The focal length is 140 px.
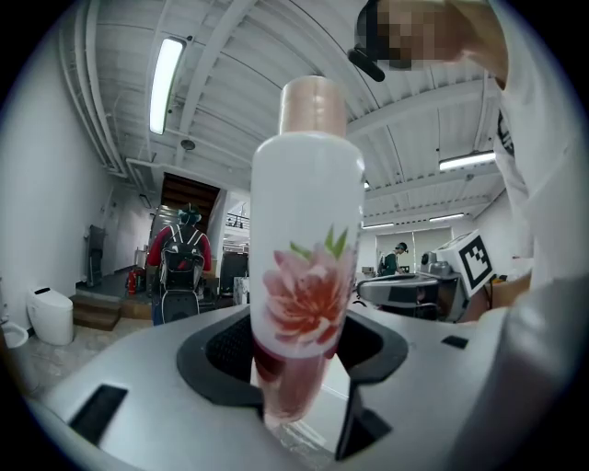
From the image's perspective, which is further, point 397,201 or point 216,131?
point 397,201

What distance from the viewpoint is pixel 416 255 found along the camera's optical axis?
4.753 meters

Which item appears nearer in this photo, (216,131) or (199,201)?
(216,131)

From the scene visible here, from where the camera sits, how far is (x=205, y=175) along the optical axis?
247.5 centimetres

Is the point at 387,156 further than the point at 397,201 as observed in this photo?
No

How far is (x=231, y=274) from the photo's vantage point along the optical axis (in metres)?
3.081

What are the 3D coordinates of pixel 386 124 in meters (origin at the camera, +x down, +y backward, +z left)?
(-1.340, -1.220, -1.114)

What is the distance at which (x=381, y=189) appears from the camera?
2982mm

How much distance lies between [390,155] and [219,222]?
3.818 meters

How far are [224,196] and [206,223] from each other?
1174mm

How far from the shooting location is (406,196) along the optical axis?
3152 millimetres

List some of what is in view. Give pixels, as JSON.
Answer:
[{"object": "white bottle", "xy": [306, 277]}]

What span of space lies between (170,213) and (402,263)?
337.92 inches

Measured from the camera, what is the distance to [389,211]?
4.312 metres

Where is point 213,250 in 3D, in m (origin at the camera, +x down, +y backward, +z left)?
(0.393, -3.102, 1.998)

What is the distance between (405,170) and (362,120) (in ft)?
5.408

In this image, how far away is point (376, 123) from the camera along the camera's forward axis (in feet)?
4.042

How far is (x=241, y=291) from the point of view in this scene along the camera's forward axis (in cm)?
241.8
